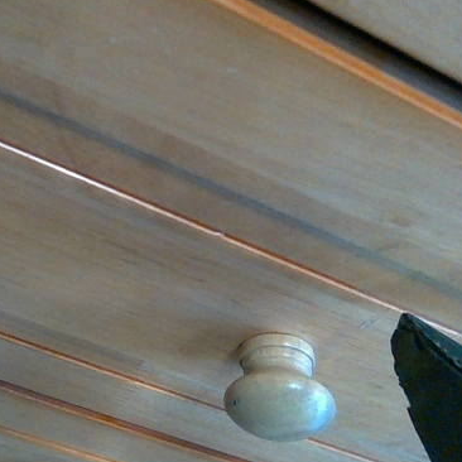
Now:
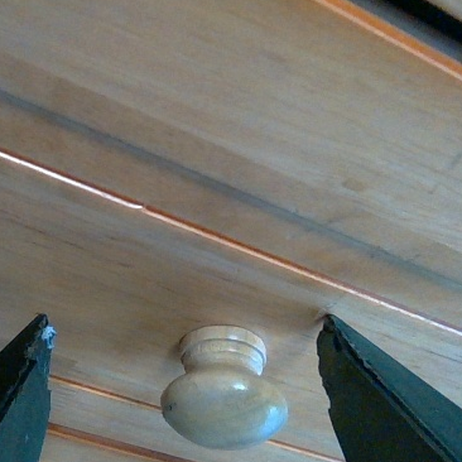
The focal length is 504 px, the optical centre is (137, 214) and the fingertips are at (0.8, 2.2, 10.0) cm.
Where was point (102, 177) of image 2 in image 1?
[190, 209]
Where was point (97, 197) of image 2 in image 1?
[184, 225]
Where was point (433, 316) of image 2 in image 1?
out of view
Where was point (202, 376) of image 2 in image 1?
[263, 377]
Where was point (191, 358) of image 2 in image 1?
[250, 361]
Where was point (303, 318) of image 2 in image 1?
[349, 329]
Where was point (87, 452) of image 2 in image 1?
[139, 444]
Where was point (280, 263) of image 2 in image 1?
[333, 282]
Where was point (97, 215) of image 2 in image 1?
[182, 239]
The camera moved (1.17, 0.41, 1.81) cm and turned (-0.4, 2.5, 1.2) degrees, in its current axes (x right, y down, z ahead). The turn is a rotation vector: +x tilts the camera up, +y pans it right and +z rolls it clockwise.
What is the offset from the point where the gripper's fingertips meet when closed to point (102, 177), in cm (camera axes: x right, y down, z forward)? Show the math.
In image 1: (190, 209)
Lens distortion: small
Without the rotation = (190, 209) rotated by (0.4, -2.5, -1.2) degrees = (168, 205)
Shift in x = 168 - 102 = 66 px
Pixels from centre = 168 - 137 = 31 px
Depth = (focal length * move right - pixels from centre * move ahead) / shift = (504 * 1.17 - 31 * 1.81) / 66 = (589.68 - 56.11) / 66 = 533.57 / 66 = 8.1 cm
Right of the camera = (x - centre x) * depth / focal length = (102 - 137) * 8.1 / 504 = -0.6 cm
Down from the camera = (y - centre y) * depth / focal length = (177 - 214) * 8.1 / 504 = -0.6 cm
From the fingertips = (right, down, depth) - fingertips = (-0.6, -0.6, 8.1) - (0.8, 2.2, 10.0) = (-1.4, -2.8, -1.9) cm
If I closed now, would that point be between the fingertips? no
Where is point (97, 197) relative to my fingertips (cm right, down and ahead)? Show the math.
In image 1: (184, 225)
Lens distortion: small
Without the rotation = (184, 225) rotated by (0.4, -2.5, -1.2) degrees = (162, 221)
Shift in x = 162 - 97 = 65 px
Pixels from centre = 162 - 137 = 25 px
Depth = (focal length * move right - pixels from centre * move ahead) / shift = (504 * 1.17 - 25 * 1.81) / 65 = (589.68 - 45.25) / 65 = 544.43 / 65 = 8.4 cm
Right of the camera = (x - centre x) * depth / focal length = (97 - 137) * 8.4 / 504 = -0.7 cm
Down from the camera = (y - centre y) * depth / focal length = (197 - 214) * 8.4 / 504 = -0.3 cm
From the fingertips = (right, down, depth) - fingertips = (-0.7, -0.3, 8.4) - (0.8, 2.2, 10.0) = (-1.5, -2.5, -1.6) cm
If I closed now, would that point be between the fingertips? no
